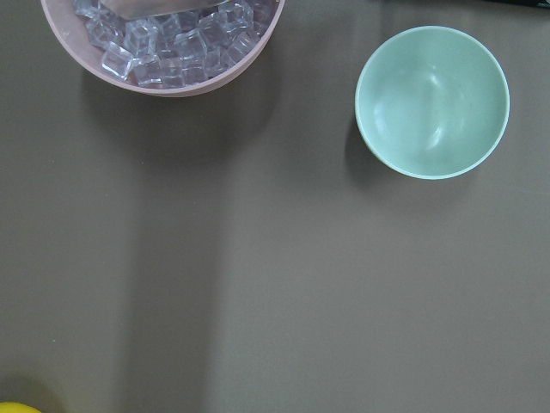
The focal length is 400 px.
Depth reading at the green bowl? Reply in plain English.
Maybe 39.8 cm.
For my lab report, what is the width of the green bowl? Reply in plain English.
roughly 13.5 cm
